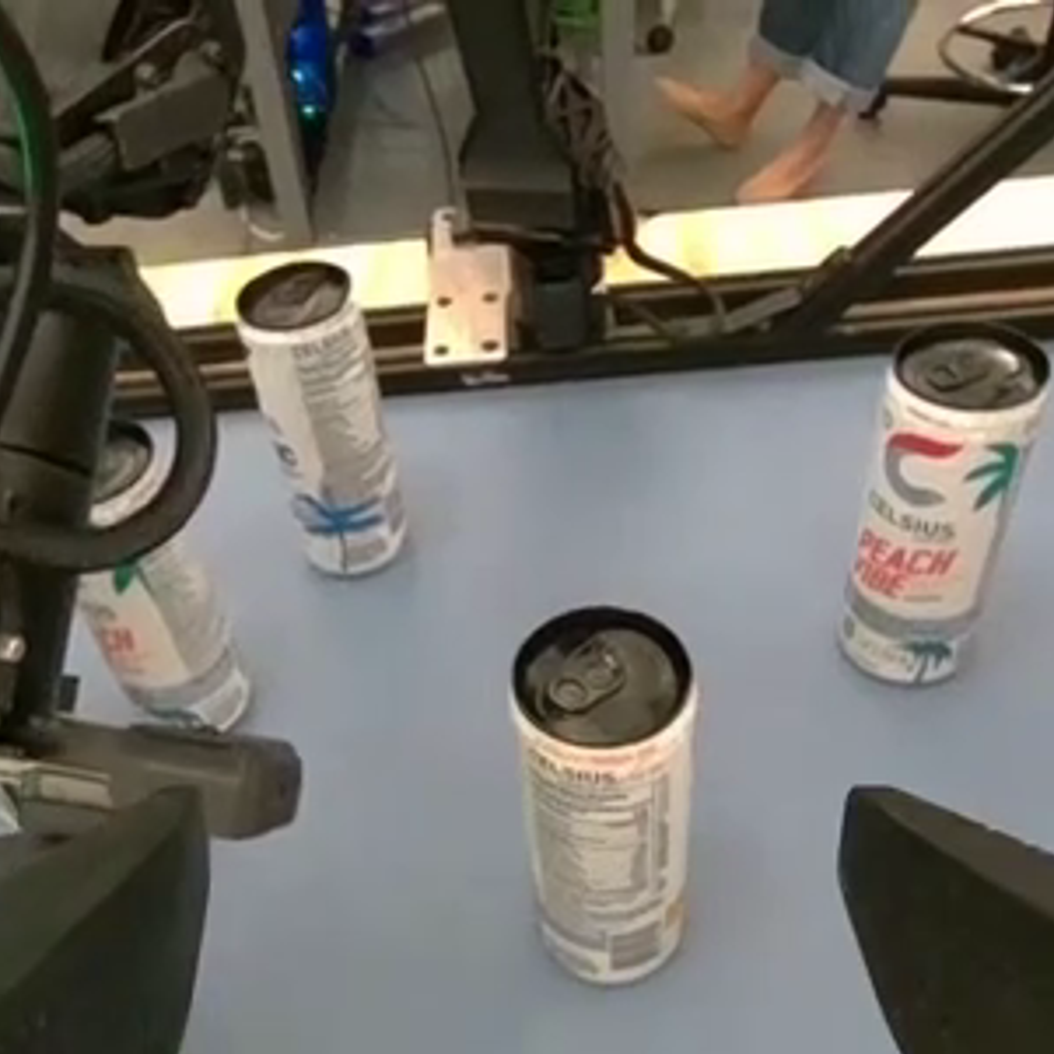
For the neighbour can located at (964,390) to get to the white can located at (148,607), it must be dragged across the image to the left.
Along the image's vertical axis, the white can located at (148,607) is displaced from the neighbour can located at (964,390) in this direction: down.
